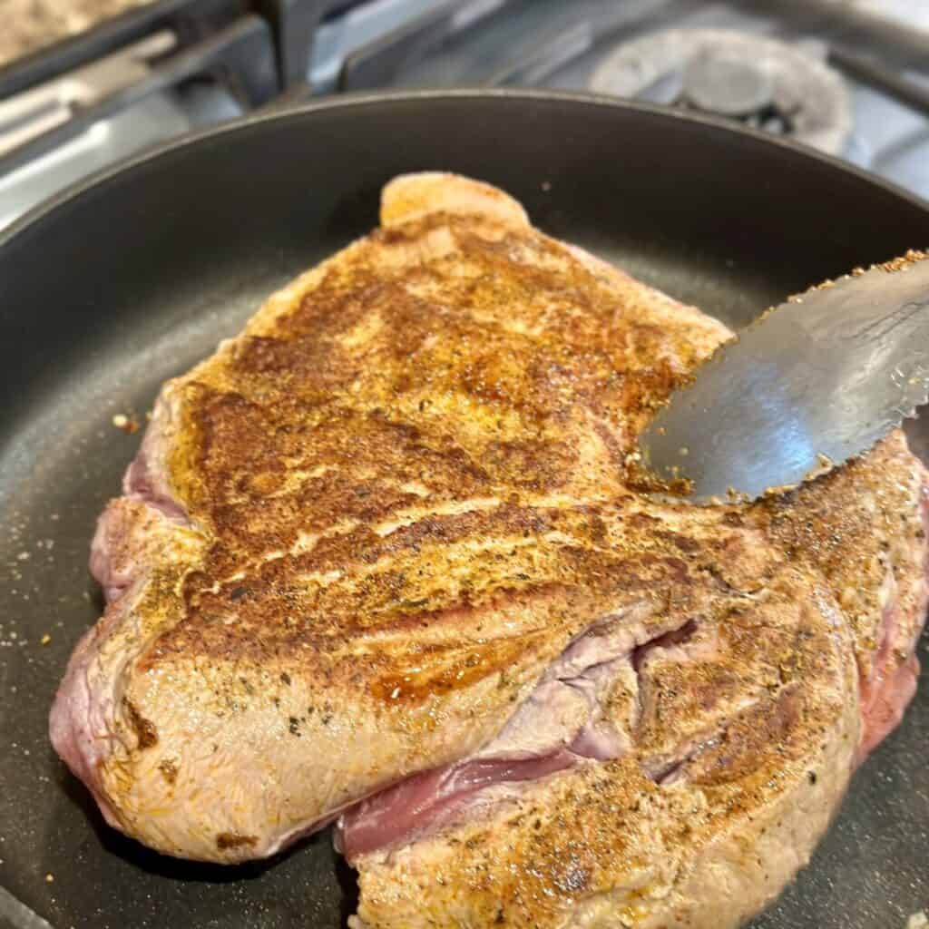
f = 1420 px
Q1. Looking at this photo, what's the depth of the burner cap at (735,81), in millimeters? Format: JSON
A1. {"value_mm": 552}

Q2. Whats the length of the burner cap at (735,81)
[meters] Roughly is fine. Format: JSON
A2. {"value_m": 0.10}

